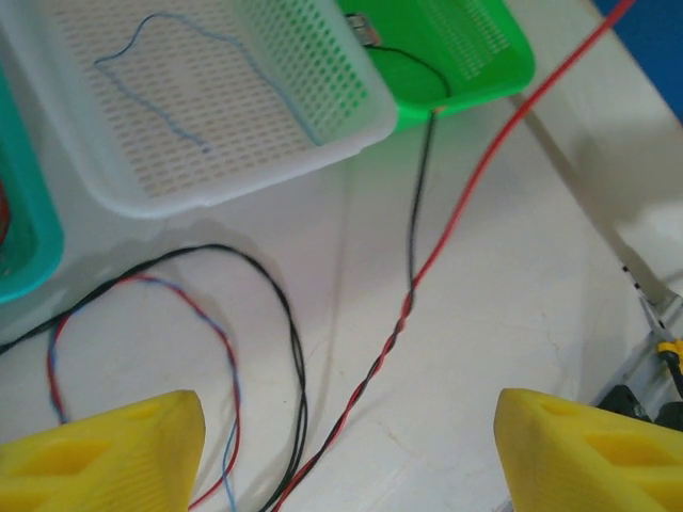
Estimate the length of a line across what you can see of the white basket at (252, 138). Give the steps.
Physical size ≈ 26.7 cm
Edges: (45, 108), (395, 108)
Size in pixels = 395 − 45 = 350 px
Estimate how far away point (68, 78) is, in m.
0.36
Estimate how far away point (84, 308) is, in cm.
33.0
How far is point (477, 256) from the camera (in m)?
0.50
